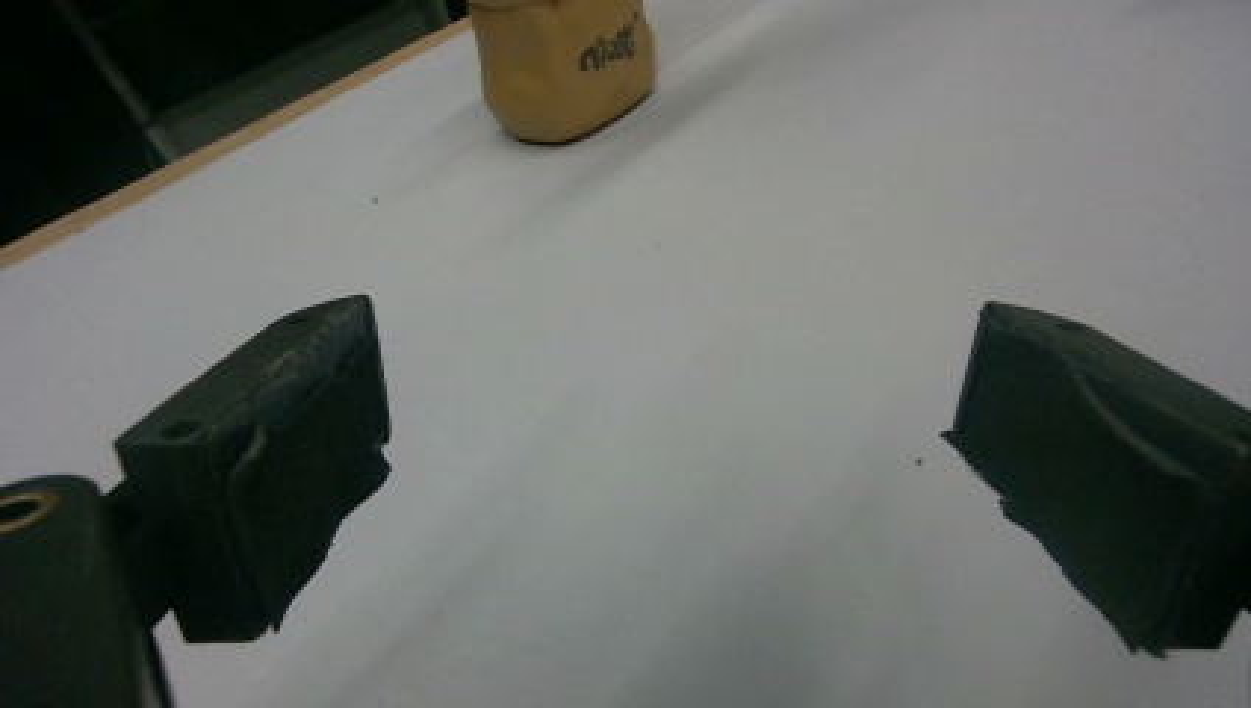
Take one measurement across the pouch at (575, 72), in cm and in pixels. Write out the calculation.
Physical span ~ 8.1 cm
Edge pixels: (482, 72), (656, 72)
Span in the image = 656 - 482 = 174 px
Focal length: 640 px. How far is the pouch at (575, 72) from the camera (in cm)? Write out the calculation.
Depth = focal length * physical span / span in the image = 640 * 8.1 / 174 = 29.8 cm
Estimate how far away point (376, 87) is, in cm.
40.7
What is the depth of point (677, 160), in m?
0.27
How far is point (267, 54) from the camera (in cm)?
156.3
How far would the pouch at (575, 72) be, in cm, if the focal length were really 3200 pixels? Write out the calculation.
Depth = focal length * physical span / span in the image = 3200 * 8.1 / 174 = 149.0 cm
